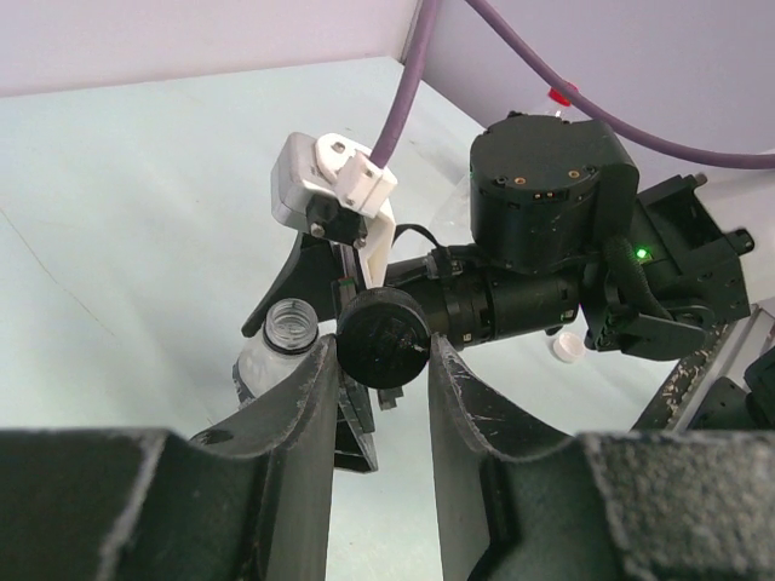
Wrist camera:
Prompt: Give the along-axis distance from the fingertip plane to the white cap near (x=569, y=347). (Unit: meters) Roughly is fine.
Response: 0.20 meters

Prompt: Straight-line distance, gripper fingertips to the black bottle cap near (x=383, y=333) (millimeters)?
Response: 14 millimeters

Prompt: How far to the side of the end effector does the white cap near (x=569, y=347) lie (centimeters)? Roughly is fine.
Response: 20 centimeters right

